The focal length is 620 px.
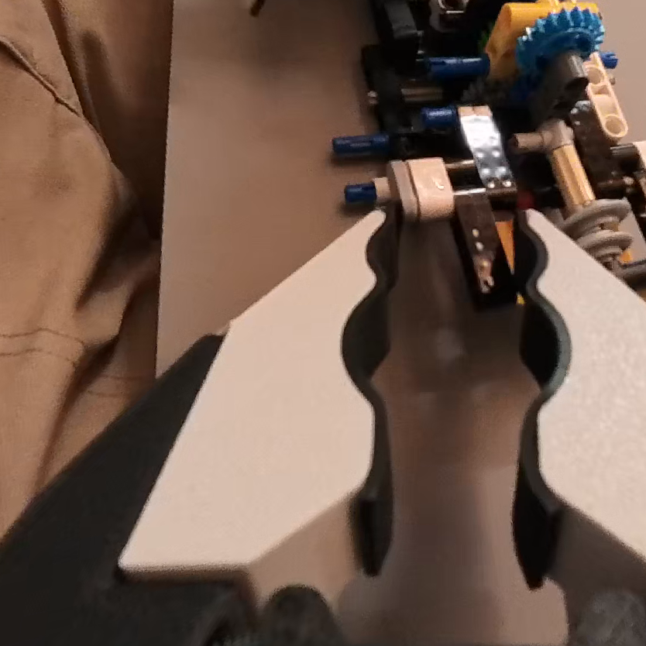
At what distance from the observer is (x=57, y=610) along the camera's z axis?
0.069m

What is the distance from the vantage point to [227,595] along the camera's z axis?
67 millimetres

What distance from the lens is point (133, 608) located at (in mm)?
68

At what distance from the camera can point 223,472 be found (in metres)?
0.079

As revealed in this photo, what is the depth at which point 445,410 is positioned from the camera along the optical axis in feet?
0.529

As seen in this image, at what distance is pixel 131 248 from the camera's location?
224 mm

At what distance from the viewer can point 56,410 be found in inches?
7.17

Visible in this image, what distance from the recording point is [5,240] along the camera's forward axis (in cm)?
19.2

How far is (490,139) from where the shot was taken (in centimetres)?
14.3
